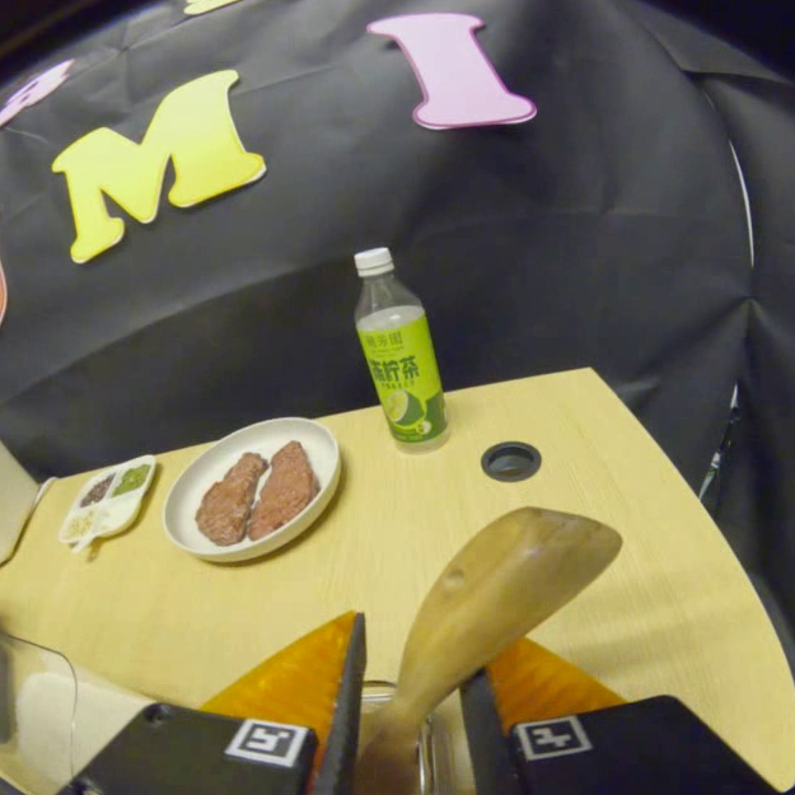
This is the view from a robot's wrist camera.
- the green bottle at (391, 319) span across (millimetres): 59
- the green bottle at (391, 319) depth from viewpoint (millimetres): 327
